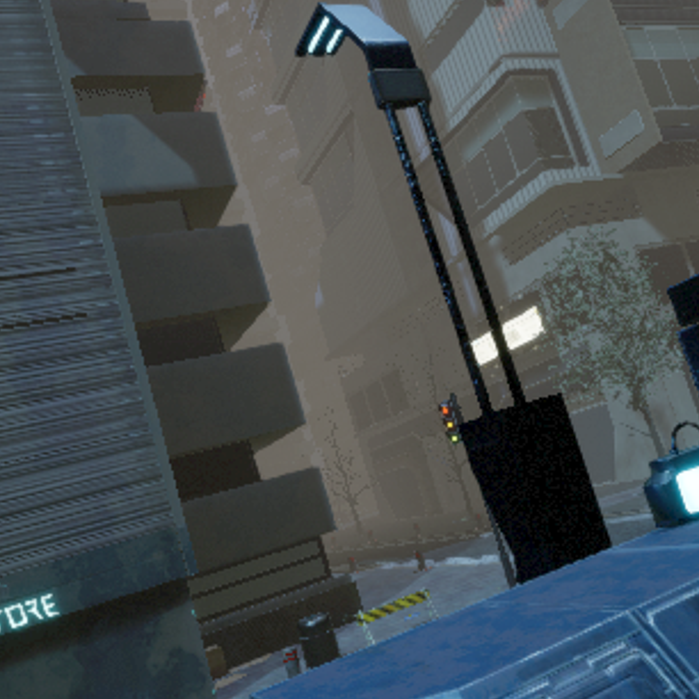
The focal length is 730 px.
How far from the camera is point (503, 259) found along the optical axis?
3318cm

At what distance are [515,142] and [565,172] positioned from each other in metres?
2.87

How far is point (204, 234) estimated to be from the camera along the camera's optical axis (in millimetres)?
17130

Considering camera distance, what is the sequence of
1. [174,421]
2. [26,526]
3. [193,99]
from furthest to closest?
[193,99] > [174,421] > [26,526]

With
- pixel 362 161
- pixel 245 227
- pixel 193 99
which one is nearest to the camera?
pixel 245 227

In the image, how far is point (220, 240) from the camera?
17221 millimetres

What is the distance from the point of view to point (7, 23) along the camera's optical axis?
13.5 m

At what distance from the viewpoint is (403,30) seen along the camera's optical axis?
3664cm

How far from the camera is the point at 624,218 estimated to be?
32159 millimetres

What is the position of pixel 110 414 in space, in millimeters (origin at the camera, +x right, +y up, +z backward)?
(-4009, -1120, -12163)

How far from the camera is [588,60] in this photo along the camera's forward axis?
30.8m

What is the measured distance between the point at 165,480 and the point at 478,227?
2501 cm

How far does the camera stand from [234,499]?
1556 cm

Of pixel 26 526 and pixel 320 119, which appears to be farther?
pixel 320 119

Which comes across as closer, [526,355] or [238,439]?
[238,439]

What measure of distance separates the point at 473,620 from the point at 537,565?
4.91 ft

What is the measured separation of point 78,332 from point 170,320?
4.10 m

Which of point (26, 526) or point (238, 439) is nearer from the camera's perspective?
point (26, 526)

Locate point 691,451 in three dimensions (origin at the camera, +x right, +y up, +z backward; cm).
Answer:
(221, -67, -474)

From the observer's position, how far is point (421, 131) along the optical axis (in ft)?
121

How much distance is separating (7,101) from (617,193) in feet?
85.9

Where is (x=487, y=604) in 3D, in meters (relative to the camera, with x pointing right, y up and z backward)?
(0.75, -1.39, -3.90)

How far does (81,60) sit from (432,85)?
21.5 m
